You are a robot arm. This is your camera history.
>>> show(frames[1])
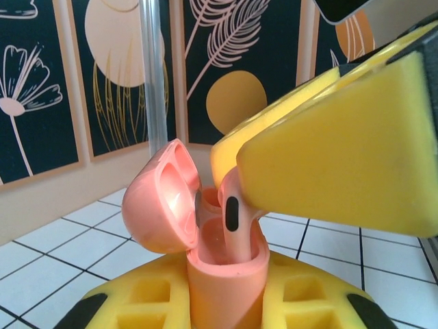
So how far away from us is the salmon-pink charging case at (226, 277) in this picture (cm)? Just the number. 5.9
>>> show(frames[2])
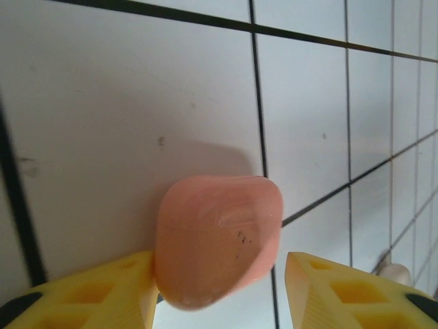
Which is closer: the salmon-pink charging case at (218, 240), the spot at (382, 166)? salmon-pink charging case at (218, 240)
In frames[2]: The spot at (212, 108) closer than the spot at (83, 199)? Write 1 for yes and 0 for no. 0
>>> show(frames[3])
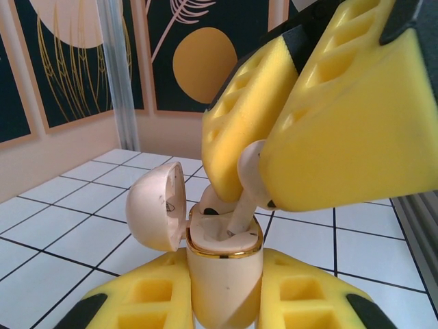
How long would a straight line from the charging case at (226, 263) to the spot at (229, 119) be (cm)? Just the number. 4.2
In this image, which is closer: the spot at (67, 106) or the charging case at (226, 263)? charging case at (226, 263)
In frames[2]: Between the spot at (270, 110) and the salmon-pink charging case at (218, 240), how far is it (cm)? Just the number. 7.5
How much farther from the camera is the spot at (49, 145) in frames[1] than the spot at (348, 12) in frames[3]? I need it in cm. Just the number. 48.1
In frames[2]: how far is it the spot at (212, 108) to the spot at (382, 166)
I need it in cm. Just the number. 21.4
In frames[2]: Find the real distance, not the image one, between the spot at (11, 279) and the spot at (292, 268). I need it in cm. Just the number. 7.9
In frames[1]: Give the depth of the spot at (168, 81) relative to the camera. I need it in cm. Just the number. 80.4
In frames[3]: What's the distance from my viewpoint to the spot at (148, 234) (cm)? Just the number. 6.8
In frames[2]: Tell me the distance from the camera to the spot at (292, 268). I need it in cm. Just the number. 8.5
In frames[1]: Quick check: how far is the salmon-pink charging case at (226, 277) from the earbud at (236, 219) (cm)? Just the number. 1.4
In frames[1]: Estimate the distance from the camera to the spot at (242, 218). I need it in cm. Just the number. 6.6
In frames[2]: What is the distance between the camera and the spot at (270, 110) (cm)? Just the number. 13.5
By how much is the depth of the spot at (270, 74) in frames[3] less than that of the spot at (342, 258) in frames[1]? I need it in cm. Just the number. 36.1
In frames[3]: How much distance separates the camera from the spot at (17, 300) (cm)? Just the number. 31.5
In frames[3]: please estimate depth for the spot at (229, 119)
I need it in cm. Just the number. 8.4
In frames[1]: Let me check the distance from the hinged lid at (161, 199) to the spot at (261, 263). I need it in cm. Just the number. 2.8
